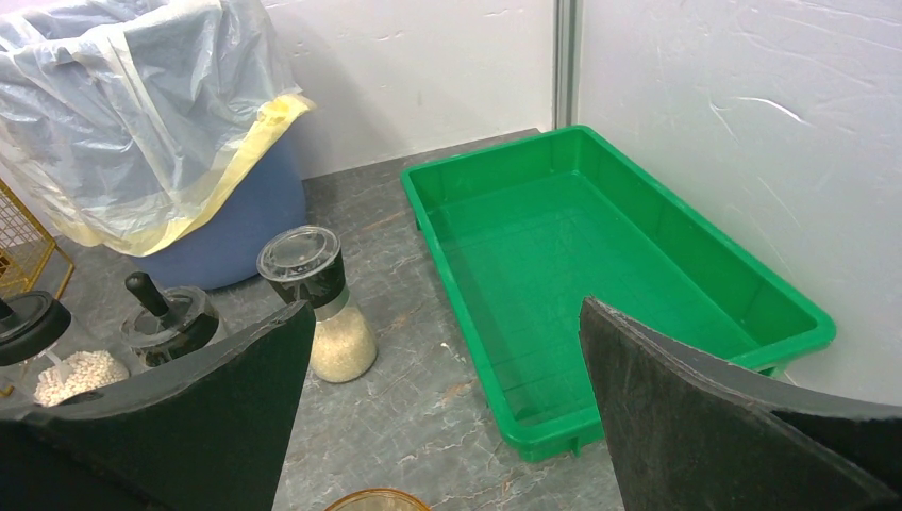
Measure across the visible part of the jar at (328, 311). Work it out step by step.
Real size ≈ 13.8 cm
Endpoints: (286, 232), (362, 373)
Size in the image = sqrt((362 - 286)^2 + (373 - 232)^2) = 160 px
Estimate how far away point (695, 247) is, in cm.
42.4
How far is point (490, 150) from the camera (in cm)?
56.7
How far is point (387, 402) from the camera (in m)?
0.387
